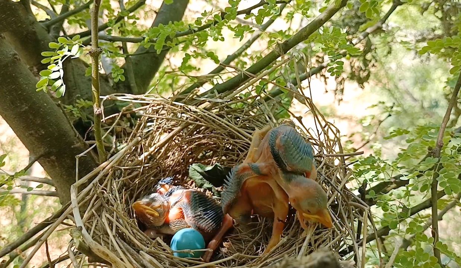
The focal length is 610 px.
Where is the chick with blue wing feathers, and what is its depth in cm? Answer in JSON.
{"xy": [294, 173], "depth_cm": 38.4}
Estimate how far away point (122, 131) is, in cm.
49.1
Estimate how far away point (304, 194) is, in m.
0.370
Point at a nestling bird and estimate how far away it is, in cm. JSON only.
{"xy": [276, 182], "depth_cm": 40.1}
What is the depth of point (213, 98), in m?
0.488
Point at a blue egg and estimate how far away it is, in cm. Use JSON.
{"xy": [187, 242], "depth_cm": 41.7}
